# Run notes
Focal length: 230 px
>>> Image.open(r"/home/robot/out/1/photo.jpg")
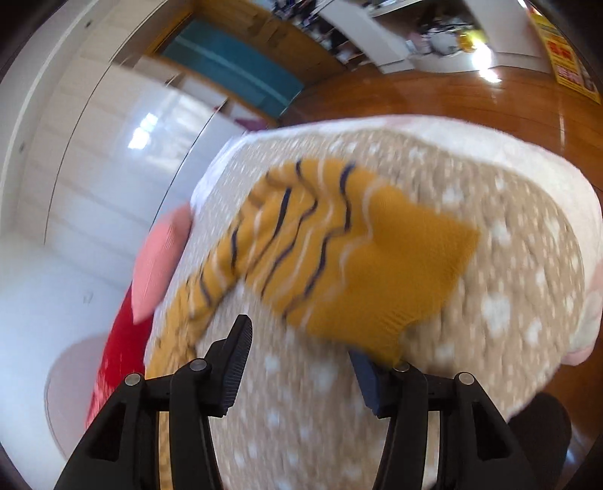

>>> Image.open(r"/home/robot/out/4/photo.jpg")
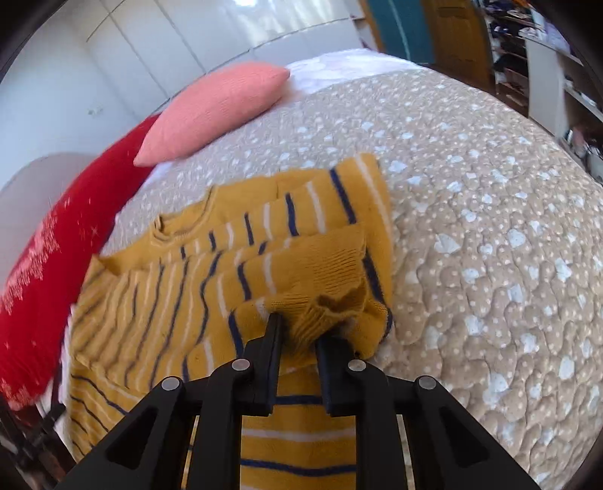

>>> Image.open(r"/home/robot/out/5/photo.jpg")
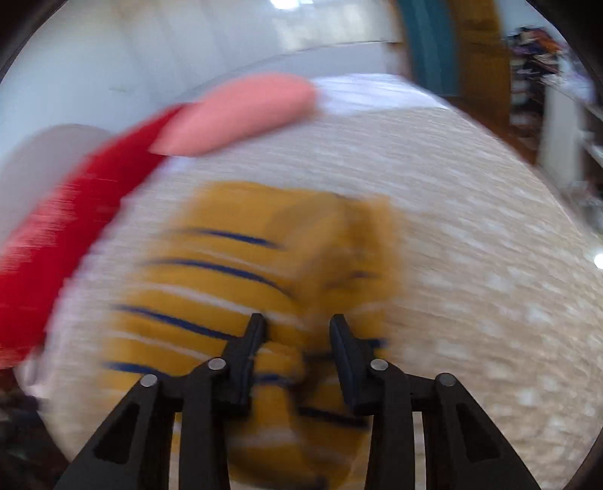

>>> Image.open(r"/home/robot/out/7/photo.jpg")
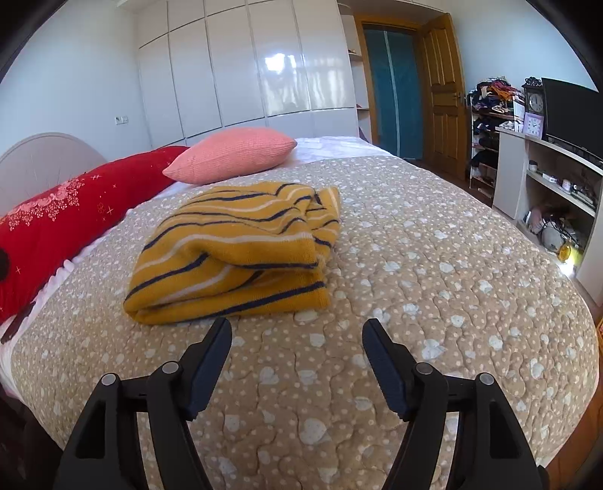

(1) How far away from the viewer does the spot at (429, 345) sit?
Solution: Maybe 136 millimetres.
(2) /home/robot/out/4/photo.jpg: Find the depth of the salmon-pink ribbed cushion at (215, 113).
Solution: Roughly 392 millimetres from the viewpoint.
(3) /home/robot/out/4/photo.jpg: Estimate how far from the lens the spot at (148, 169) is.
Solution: Somewhere near 670 millimetres.
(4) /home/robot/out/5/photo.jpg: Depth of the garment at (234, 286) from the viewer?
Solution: Depth: 126 millimetres.
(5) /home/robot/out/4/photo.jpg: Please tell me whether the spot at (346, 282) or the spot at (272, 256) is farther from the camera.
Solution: The spot at (272, 256) is the more distant one.
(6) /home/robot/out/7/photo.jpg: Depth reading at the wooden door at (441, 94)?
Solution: Maybe 1794 millimetres.
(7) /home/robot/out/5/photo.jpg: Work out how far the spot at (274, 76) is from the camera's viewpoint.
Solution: 435 millimetres, roughly.
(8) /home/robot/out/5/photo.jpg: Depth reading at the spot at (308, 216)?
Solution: 163 millimetres, roughly.
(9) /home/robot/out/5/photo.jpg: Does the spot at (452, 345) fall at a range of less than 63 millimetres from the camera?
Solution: nope
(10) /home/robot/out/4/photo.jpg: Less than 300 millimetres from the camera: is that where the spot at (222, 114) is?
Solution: nope
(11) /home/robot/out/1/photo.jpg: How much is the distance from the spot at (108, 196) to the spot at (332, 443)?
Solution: approx 2555 millimetres
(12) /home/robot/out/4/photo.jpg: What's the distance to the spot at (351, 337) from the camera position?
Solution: The depth is 101 millimetres.
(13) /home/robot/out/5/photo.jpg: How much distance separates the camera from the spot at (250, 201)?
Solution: 179 millimetres or so.
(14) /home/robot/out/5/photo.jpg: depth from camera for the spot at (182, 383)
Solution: 68 millimetres or so.
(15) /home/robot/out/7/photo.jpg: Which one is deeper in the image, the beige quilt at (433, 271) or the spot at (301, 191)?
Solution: the spot at (301, 191)
